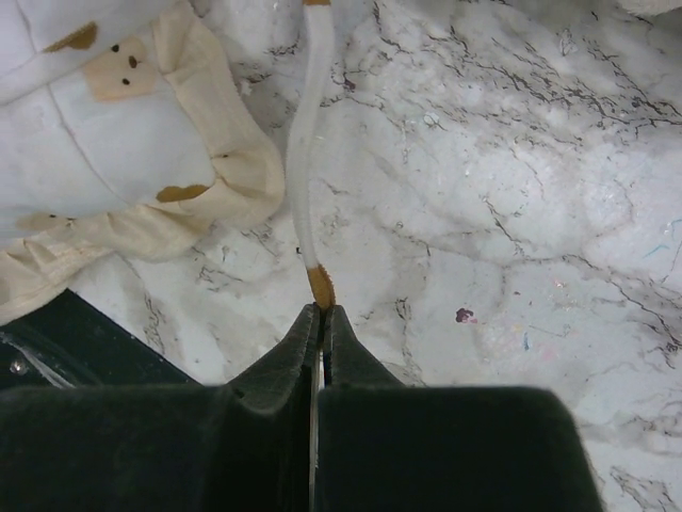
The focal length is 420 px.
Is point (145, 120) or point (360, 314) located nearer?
point (145, 120)

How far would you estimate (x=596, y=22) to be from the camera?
188 millimetres

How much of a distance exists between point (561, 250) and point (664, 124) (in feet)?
0.24

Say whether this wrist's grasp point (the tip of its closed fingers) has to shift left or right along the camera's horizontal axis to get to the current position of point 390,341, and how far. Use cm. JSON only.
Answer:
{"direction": "right", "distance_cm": 3.3}

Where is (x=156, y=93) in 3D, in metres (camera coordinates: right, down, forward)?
(-0.088, -0.077, 0.194)

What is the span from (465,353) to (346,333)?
143mm

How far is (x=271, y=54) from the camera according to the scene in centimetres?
22.0

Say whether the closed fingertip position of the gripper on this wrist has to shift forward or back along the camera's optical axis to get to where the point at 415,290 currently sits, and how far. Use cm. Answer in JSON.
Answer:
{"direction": "forward", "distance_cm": 8.3}

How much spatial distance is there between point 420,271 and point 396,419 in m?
0.20

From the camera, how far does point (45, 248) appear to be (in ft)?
0.80

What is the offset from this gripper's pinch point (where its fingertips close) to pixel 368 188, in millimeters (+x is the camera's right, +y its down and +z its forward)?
(19, -57, 76)

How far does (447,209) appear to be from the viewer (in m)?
0.22

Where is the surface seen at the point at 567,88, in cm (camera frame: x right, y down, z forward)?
(10.6, -8.1, 19.6)

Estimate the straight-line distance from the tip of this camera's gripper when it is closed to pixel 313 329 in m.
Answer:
0.03

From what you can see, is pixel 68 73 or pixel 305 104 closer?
pixel 68 73

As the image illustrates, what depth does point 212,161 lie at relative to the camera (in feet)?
0.69

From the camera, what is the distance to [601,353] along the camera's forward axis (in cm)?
21.9

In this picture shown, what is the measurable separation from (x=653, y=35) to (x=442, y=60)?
92mm

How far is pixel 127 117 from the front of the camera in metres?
0.19

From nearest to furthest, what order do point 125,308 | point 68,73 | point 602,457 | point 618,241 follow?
point 68,73
point 618,241
point 602,457
point 125,308

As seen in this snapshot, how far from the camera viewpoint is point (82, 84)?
18.4cm

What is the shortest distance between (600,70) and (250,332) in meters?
0.23

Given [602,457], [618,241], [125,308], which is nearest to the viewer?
[618,241]

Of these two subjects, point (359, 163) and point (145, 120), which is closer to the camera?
point (145, 120)

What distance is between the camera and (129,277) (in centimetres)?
26.8

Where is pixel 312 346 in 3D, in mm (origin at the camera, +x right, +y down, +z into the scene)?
(-8, 22, 104)

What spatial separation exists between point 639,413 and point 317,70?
0.25m
